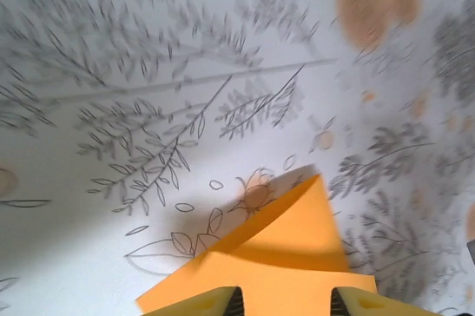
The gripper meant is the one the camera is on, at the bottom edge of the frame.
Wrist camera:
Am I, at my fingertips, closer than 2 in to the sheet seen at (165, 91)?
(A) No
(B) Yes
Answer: (A)
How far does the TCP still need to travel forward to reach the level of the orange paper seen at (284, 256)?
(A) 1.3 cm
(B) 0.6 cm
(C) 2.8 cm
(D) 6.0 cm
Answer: (D)
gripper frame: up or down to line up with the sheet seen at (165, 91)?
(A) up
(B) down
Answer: (A)
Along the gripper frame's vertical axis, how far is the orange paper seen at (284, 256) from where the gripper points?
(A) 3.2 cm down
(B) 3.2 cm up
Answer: (A)
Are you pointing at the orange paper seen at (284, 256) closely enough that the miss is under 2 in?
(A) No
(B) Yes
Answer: (B)
